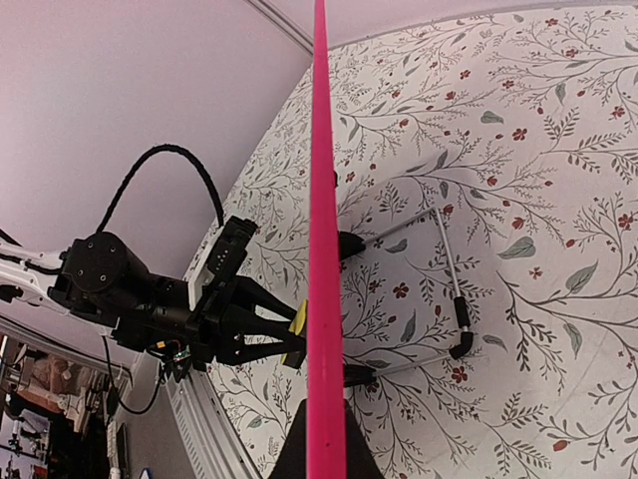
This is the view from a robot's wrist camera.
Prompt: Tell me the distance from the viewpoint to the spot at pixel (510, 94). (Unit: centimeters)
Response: 31.8 cm

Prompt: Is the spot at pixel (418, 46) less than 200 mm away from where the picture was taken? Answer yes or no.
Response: No

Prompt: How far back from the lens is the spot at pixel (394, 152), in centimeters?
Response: 42.0 cm

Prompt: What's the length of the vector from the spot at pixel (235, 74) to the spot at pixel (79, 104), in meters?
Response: 0.382 m

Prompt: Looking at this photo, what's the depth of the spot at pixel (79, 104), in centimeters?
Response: 57.6 cm

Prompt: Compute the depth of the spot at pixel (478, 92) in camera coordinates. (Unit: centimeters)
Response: 35.3 cm

